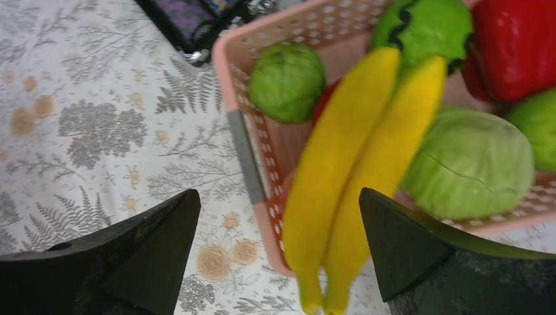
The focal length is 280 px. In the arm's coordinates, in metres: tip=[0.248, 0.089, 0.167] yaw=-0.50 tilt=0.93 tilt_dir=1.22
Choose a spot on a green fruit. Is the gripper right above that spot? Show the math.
Green fruit: at (288, 75)
Spot straight below the gripper: (296, 188)
Error right in the image ≈ -0.009 m
Error up in the image ≈ 0.092 m
Image right, in the arm's axes = (cos(yaw), sin(yaw)) = (cos(-0.50), sin(-0.50)) = (0.878, -0.479)
Image up, in the arm's axes = (-sin(yaw), cos(yaw)) = (0.479, 0.878)
Move = error right × image right + error up × image up = -0.009 × (0.878, -0.479) + 0.092 × (0.479, 0.878) = (0.036, 0.085) m
Goal = tip + move = (0.248, 0.089) + (0.036, 0.085) = (0.284, 0.174) m
Length of the move = √(0.036² + 0.085²) = 0.092 m
Lined up (within 0.02 m)? 0.092 ≥ 0.02, so no
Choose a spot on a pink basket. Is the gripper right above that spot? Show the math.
Pink basket: at (330, 24)
Spot straight below the gripper: (296, 188)
Error right in the image ≈ 0.025 m
Error up in the image ≈ 0.146 m
Image right, in the arm's axes = (cos(yaw), sin(yaw)) = (cos(-0.50), sin(-0.50)) = (0.878, -0.479)
Image up, in the arm's axes = (-sin(yaw), cos(yaw)) = (0.479, 0.878)
Move = error right × image right + error up × image up = 0.025 × (0.878, -0.479) + 0.146 × (0.479, 0.878) = (0.092, 0.116) m
Goal = tip + move = (0.248, 0.089) + (0.092, 0.116) = (0.340, 0.205) m
Length of the move = √(0.092² + 0.116²) = 0.148 m
Lined up (within 0.02 m)? 0.148 ≥ 0.02, so no
